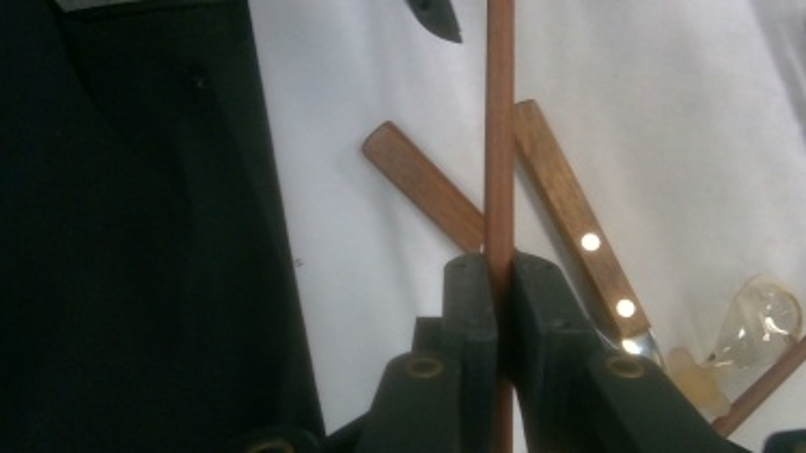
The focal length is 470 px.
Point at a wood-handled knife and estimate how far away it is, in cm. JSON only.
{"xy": [544, 160], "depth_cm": 17.6}
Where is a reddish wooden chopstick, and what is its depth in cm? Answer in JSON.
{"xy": [800, 350], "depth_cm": 18.2}
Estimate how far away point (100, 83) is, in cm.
19.8
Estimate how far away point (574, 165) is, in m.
0.188
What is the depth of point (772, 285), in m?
0.186
